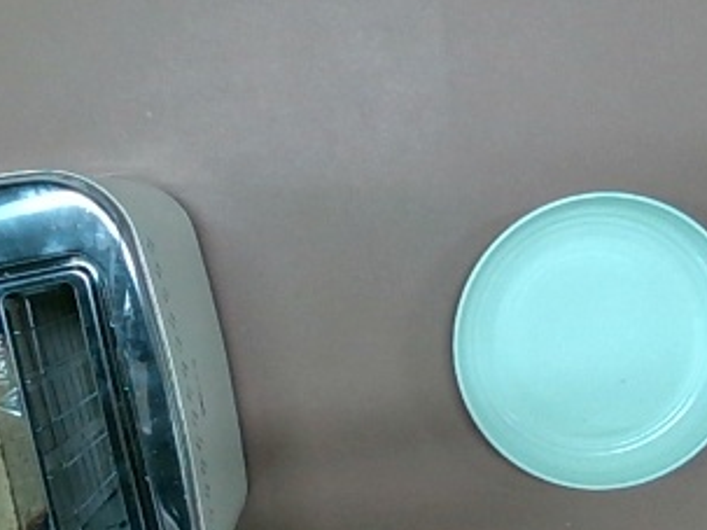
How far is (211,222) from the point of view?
610 millimetres

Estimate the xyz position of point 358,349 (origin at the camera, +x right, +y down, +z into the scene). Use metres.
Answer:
(0.003, 0.057, 0.615)

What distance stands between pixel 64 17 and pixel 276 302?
9.23 inches

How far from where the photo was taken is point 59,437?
45.4cm

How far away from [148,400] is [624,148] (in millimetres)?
358

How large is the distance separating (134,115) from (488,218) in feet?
0.81

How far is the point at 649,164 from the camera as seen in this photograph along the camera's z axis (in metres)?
0.61

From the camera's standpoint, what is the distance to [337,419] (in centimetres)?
61.8

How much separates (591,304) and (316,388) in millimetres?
195

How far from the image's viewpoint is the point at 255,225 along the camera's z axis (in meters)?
0.61

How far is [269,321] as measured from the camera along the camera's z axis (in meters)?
0.61

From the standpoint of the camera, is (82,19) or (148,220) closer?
(148,220)

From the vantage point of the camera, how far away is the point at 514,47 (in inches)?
23.70

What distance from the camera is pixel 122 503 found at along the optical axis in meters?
0.44

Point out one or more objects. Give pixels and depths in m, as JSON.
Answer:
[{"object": "toaster", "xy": [197, 400], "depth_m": 0.487}]

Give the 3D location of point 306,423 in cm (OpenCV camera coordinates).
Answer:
(-3.2, 10.9, 61.9)
